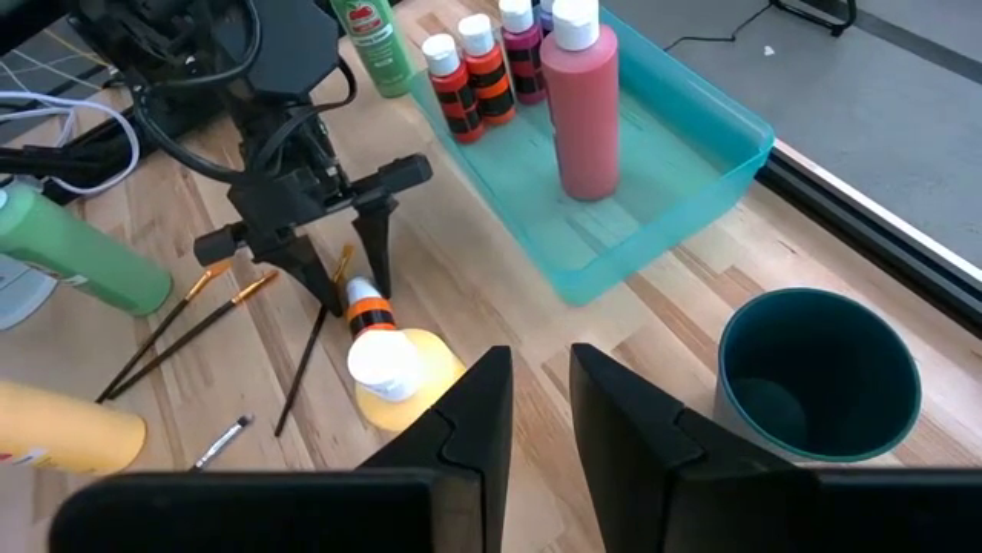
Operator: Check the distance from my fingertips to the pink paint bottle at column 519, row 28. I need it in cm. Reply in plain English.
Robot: About 38.6 centimeters from the pink paint bottle at column 519, row 28.
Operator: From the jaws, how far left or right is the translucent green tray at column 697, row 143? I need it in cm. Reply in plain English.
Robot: Approximately 15.2 centimeters right.
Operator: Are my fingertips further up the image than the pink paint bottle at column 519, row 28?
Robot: No.
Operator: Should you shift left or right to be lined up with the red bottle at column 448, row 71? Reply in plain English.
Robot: Left, no doubt.
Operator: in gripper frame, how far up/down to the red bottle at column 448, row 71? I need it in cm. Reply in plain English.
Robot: The TCP, moving up or down in the gripper's frame to center on the red bottle at column 448, row 71, needs to go 7.0 centimeters up.
